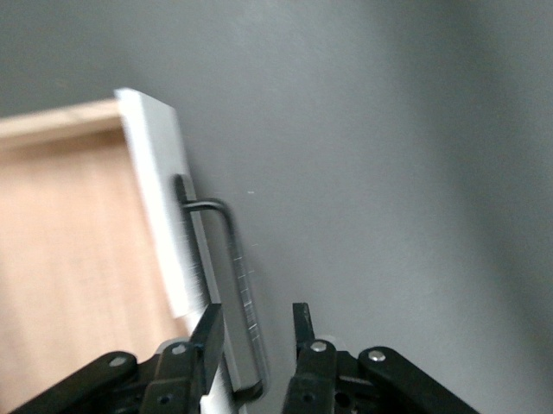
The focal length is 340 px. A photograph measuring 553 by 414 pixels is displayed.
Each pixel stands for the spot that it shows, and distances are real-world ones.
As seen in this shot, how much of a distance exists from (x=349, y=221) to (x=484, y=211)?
6.35 inches

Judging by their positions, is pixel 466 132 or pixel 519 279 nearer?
pixel 466 132

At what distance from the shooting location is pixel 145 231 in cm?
26.8

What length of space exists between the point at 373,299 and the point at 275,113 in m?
0.255

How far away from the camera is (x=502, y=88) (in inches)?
14.63

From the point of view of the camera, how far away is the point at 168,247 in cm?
20.8

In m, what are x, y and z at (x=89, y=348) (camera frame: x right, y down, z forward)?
(-0.164, 0.119, 0.287)

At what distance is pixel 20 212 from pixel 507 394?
591 millimetres

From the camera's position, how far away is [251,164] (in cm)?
38.7

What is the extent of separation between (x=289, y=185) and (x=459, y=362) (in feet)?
1.054

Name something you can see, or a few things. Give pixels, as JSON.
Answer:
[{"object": "bar", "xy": [242, 280]}]

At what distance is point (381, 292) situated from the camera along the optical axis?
1.359 feet

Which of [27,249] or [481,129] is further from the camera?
[481,129]

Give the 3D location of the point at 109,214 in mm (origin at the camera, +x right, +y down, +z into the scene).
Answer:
(-135, 3, 265)

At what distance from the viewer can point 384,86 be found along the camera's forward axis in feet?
1.217

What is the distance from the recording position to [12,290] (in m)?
0.275

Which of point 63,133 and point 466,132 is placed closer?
point 63,133

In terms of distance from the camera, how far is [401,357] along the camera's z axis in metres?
0.111
